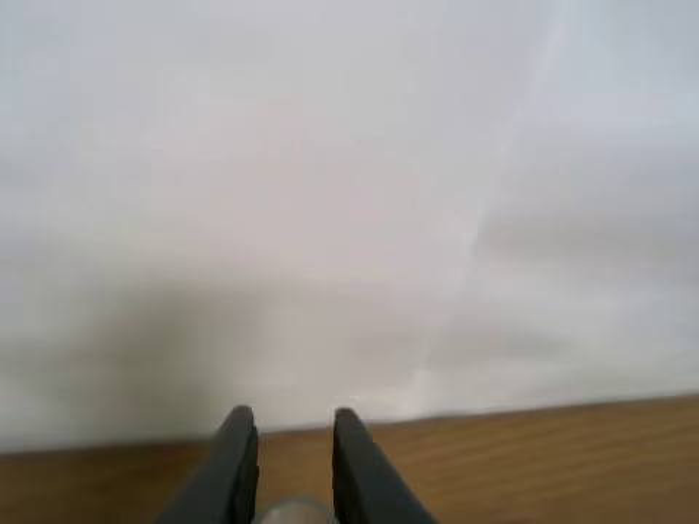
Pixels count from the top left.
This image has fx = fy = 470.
Work out whether the point at (558, 313) or the white wall @ (273, 173) is the more distant one.
Answer:
the point at (558, 313)
At what distance from the camera does the point at (152, 325) appear?
Answer:
0.250 metres
From the camera's point of view, is the point at (275, 322) more than 0.2 metres away?
Answer:
yes
What distance is there between the white wall @ (273, 173) and the point at (427, 268)?
Answer:
0.107 metres
Which one is closer to the lens, the point at (174, 37) or the point at (501, 25), in this image?
Answer:
the point at (174, 37)
Find the depth of the point at (612, 297).
Answer:
0.327 metres
How far does the camera sit from the point at (427, 268)?
Answer:
0.269 metres
how far is the point at (612, 297) from the point at (558, 313) in real life
Answer:
0.036 metres
